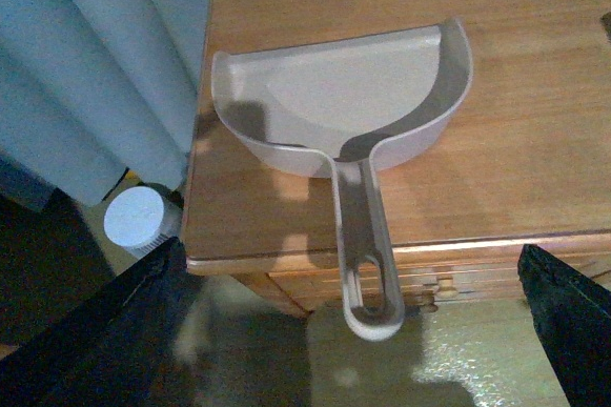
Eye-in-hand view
[INFO] true width of the dustpan handle seen at (x=364, y=243) (cm): 3
[INFO] depth reading for the dustpan handle seen at (x=364, y=243) (cm): 25
[INFO] depth order the small white cylindrical appliance seen at (x=140, y=219) vs the bare dustpan seen at (x=343, y=109) - farther: small white cylindrical appliance
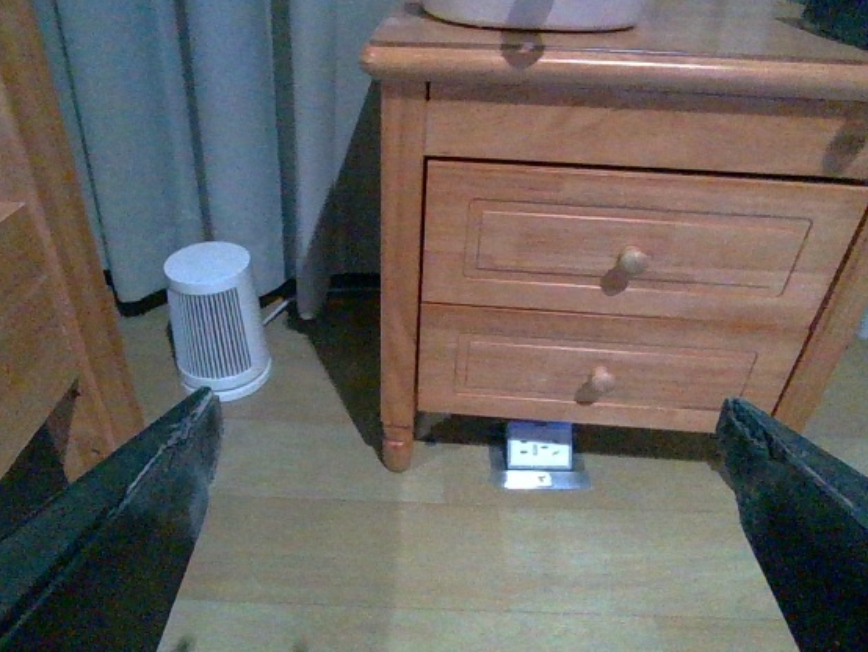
[INFO] true width of the small white cylindrical appliance seen at (x=220, y=345) (cm): 12
[INFO] depth reading for the small white cylindrical appliance seen at (x=220, y=345) (cm): 83
